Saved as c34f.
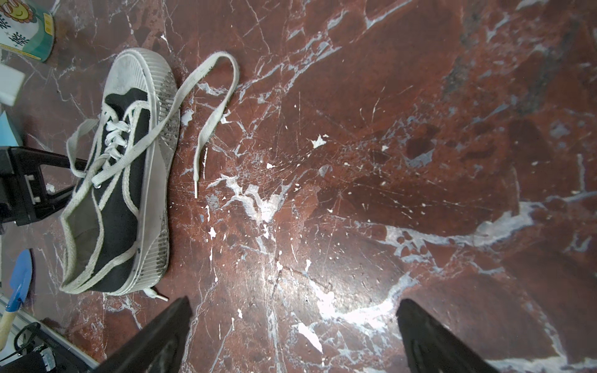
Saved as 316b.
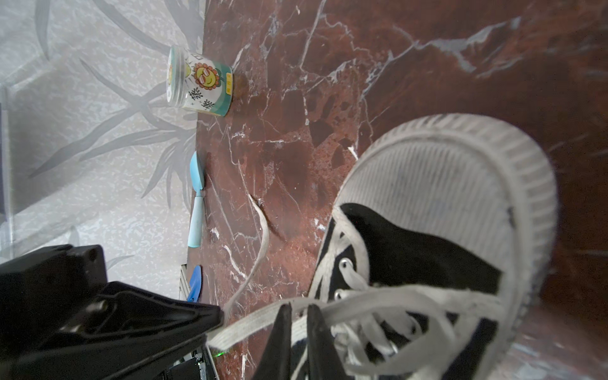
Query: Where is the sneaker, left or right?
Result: Right
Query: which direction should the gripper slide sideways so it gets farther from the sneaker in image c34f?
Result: Right
